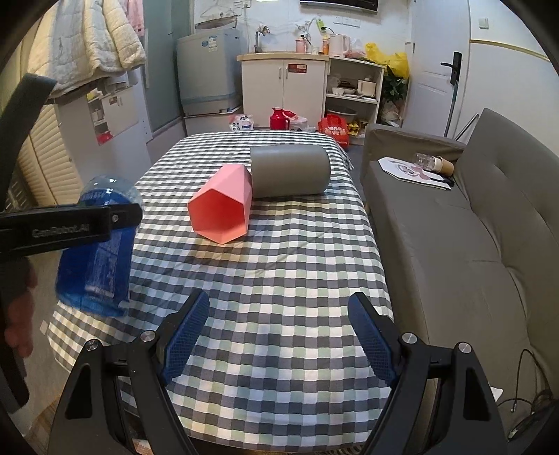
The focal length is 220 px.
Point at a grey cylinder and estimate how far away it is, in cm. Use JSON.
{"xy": [290, 169], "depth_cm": 25.8}
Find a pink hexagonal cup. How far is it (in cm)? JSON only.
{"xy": [220, 207], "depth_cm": 21.3}
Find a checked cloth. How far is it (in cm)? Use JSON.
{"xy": [276, 373], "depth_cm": 14.3}
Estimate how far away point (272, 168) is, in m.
0.254
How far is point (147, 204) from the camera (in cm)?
29.5
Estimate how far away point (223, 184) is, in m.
0.212
